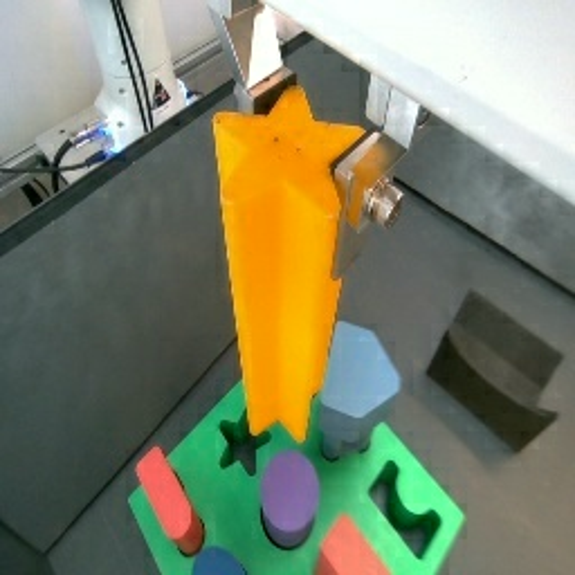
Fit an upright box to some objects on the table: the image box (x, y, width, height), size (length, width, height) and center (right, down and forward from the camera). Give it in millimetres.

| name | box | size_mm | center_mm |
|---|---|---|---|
| black curved block | [427, 292, 135, 159] | [118, 112, 65] | [256, 66, 431] |

